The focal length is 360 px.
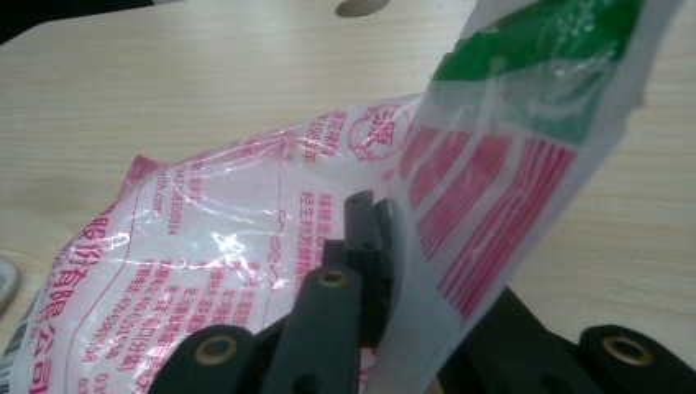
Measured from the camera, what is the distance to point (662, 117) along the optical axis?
16.8cm

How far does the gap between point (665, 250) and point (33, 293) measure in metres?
0.276

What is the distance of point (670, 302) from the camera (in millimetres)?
115

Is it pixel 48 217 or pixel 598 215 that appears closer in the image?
pixel 598 215

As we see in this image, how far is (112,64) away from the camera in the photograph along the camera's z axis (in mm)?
371

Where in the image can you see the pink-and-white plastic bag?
(204, 253)

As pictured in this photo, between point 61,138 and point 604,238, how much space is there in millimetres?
366

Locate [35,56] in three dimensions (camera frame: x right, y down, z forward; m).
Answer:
(-0.390, -0.176, 0.443)

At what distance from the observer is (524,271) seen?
0.131 metres

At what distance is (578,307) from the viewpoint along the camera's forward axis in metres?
0.119

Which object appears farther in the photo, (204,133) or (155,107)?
(155,107)

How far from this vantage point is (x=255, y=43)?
0.329m

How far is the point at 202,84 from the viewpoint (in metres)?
0.295

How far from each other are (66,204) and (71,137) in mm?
92

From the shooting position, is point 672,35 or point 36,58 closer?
point 672,35

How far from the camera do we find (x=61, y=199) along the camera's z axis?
22.7 cm

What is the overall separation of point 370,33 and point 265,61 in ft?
0.295

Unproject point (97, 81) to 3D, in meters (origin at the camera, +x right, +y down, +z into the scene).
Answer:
(-0.247, -0.115, 0.350)
